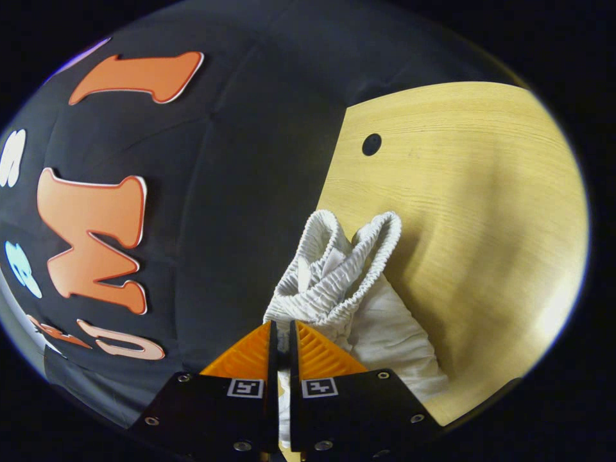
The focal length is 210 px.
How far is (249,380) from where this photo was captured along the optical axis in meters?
0.059

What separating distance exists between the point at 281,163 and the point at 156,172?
250 mm

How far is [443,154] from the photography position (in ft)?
0.723

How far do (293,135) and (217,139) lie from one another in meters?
0.161

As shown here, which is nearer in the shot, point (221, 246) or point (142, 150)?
point (142, 150)

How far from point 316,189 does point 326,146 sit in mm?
122

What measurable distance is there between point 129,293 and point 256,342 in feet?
1.447

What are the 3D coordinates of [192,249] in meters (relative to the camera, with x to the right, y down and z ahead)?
(-0.234, 0.044, 0.372)

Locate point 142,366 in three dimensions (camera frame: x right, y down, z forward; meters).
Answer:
(-0.627, 0.622, 0.433)

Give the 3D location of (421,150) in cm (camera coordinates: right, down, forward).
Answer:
(17.7, -13.7, 25.6)

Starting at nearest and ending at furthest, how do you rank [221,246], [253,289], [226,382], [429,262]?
[226,382]
[429,262]
[221,246]
[253,289]

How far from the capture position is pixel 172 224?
0.329 meters

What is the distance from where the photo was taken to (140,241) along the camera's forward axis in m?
0.301

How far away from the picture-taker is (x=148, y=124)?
23.6 cm

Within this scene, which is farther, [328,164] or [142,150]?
[328,164]

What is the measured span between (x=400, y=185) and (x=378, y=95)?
33.5 centimetres

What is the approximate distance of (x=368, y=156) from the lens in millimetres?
373

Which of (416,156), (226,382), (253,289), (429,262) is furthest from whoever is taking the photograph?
(253,289)

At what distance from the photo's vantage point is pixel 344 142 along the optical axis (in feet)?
1.495

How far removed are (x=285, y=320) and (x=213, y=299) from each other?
383mm

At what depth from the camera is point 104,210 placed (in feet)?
0.771

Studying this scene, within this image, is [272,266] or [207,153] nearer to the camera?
[207,153]

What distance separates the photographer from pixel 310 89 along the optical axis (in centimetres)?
36.8
